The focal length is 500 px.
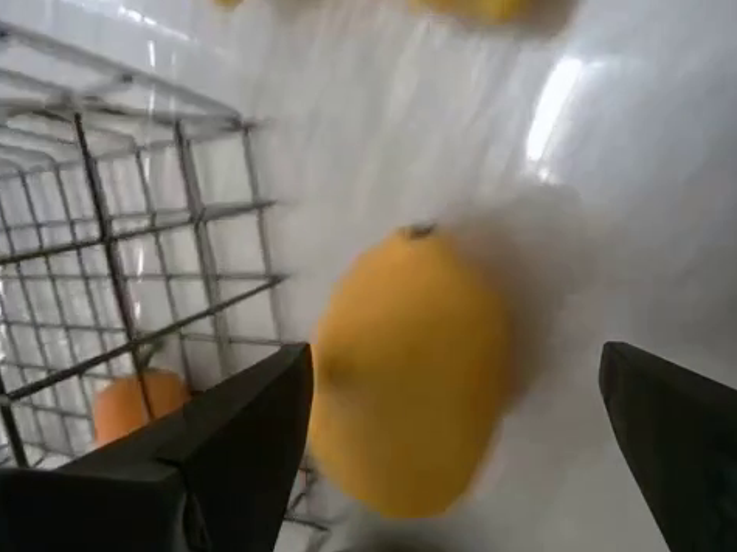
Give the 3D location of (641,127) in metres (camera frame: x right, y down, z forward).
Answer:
(0.064, -0.035, 0.112)

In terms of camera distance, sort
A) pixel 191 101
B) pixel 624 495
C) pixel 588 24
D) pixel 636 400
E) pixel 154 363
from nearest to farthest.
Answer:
pixel 636 400, pixel 588 24, pixel 624 495, pixel 191 101, pixel 154 363

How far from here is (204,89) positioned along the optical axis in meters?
0.182

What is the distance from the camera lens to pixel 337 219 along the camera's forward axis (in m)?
0.165

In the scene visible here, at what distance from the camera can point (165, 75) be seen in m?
0.190

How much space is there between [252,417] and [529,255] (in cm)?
8.7

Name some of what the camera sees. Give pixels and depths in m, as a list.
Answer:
- carrot (134, 408): 0.183 m
- lemon (413, 369): 0.117 m

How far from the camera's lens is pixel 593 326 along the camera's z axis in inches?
5.10

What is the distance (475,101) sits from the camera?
131 millimetres

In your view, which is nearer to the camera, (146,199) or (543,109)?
(543,109)

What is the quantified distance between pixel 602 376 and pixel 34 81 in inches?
10.24

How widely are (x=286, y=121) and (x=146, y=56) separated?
69 millimetres

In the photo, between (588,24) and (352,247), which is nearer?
(588,24)

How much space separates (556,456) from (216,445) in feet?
0.369

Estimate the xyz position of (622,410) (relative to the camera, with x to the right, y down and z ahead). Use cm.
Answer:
(4.9, 2.6, 9.2)

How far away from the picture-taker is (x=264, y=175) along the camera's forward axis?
17.6cm

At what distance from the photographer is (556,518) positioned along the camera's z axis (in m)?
0.150

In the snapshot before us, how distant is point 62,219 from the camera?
251 millimetres
